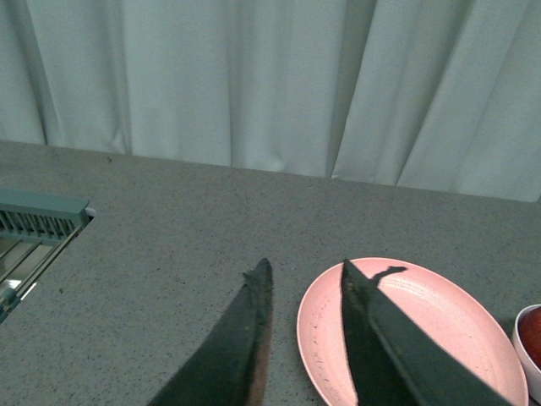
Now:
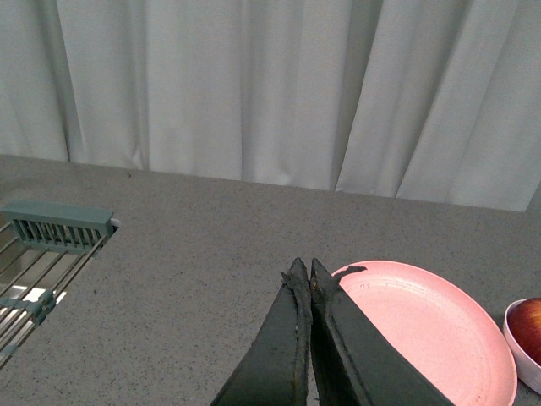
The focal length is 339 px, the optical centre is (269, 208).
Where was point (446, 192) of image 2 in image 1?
[451, 180]
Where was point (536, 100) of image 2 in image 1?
out of view
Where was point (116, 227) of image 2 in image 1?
[91, 218]
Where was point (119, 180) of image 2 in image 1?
[98, 166]
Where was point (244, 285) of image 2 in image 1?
[226, 284]
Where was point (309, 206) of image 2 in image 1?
[302, 195]
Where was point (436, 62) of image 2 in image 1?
[445, 35]
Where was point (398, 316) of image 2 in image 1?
hidden
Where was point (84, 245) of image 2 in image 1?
[59, 236]
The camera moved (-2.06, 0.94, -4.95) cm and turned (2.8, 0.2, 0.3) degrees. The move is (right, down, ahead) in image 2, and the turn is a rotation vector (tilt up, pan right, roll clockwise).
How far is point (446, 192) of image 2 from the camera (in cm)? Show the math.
Match in image 1: (451, 180)
Lens distortion: small
Corrected for the turn = (451, 180) rotated by (-2.8, -0.2, -0.3) degrees = (449, 196)
Disparity in y = 196 - 192 = 4 px, too small to triangulate
Depth by eye ≈ 68.1 cm
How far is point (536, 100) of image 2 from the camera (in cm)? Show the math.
Match in image 1: out of view, so can't triangulate
Depth by eye ≈ 57.1 cm
